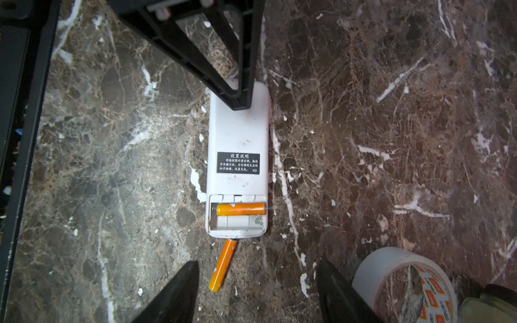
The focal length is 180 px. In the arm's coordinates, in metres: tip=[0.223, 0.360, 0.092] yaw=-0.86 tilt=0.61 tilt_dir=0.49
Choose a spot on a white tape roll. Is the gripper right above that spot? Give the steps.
White tape roll: at (386, 259)
Spot straight below the gripper: (243, 239)
Error right in the picture ≈ 0.133 m
Error up in the picture ≈ -0.021 m
Picture right, in the arm's axes = (cos(yaw), sin(yaw)) = (cos(-0.86), sin(-0.86)) = (0.652, -0.758)
Picture up, in the arm's axes = (-sin(yaw), cos(yaw)) = (0.758, 0.652)
Move = error right · picture right + error up · picture up = 0.133 · (0.652, -0.758) + (-0.021) · (0.758, 0.652) = (0.071, -0.115) m
New position = tip + move = (0.223, 0.360) + (0.071, -0.115) = (0.294, 0.245) m
Distance to move = √(0.071² + (-0.115)²) = 0.135 m
Lined up (within 0.02 m)? 0.135 ≥ 0.02, so no
